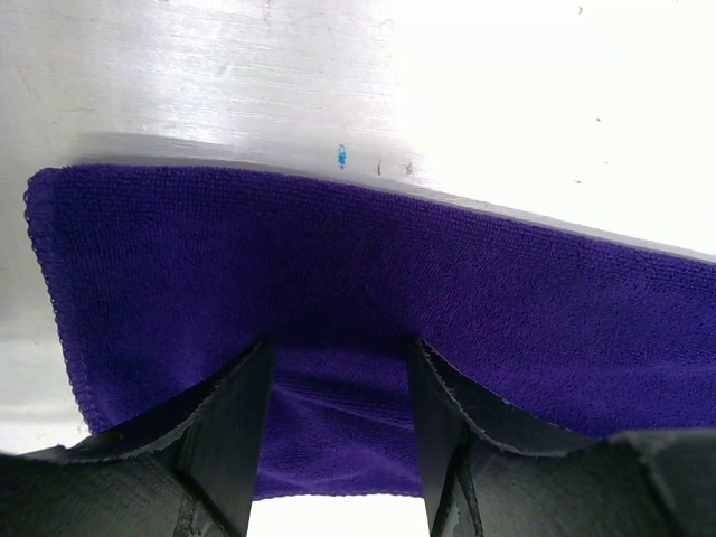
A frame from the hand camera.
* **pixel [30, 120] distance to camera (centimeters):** 10.7
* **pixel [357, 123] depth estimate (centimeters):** 11.4
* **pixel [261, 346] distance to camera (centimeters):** 13.2
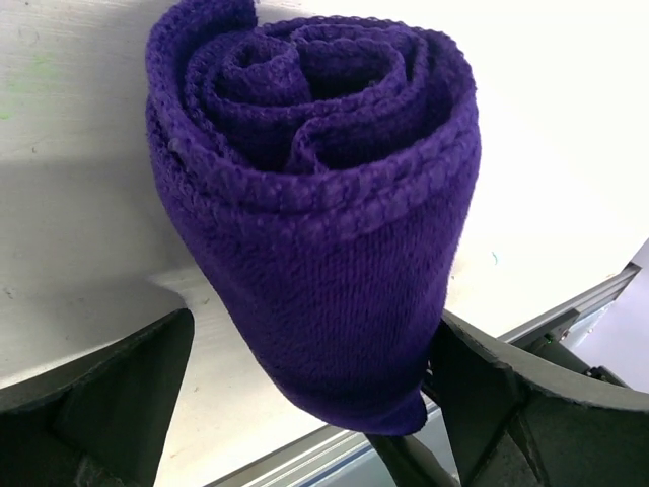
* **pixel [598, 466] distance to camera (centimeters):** 5.8
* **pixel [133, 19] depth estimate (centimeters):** 8.8
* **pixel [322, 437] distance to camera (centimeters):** 30.5
